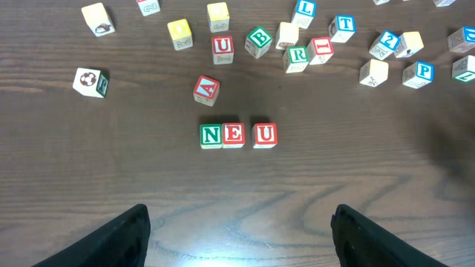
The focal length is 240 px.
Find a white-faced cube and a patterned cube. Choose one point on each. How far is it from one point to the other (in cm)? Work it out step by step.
White-faced cube: at (418, 74), depth ~ 38.3 cm
Patterned cube: at (464, 66), depth ~ 40.8 cm
Offset across the image ~ 9.9 cm
Depth offset = 40.8 - 38.3 = 2.5 cm
Total distance = sqrt(offset across the image**2 + depth offset**2) = sqrt(9.9**2 + 2.5**2) = 10.2 cm
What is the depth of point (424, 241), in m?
0.355
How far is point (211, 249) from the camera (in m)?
0.323
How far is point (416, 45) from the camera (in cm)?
39.6
